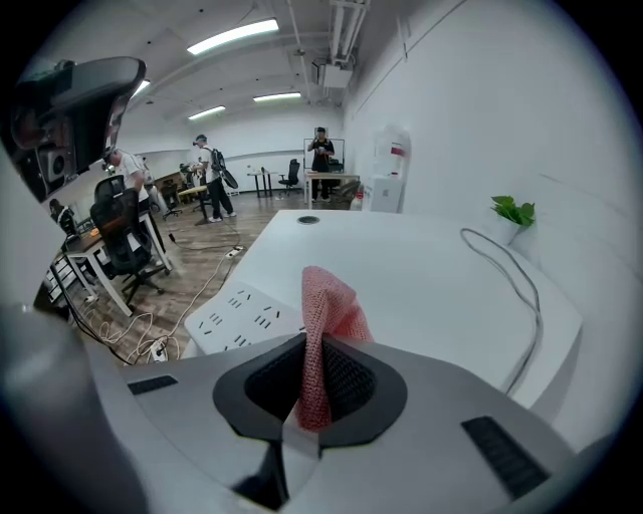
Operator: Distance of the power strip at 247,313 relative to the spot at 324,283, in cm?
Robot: Best guess: 8.3 cm.
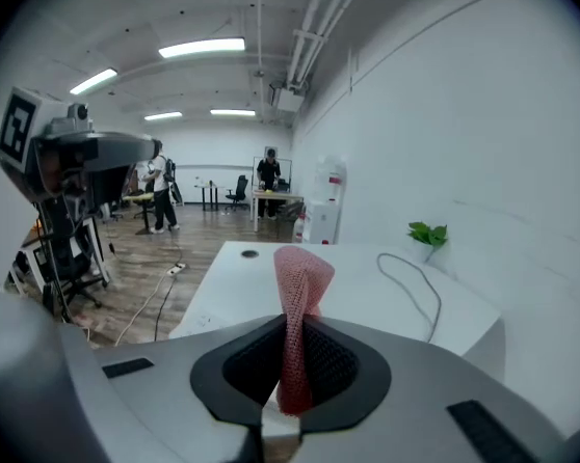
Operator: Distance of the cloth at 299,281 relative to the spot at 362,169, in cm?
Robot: Best guess: 138.2 cm.
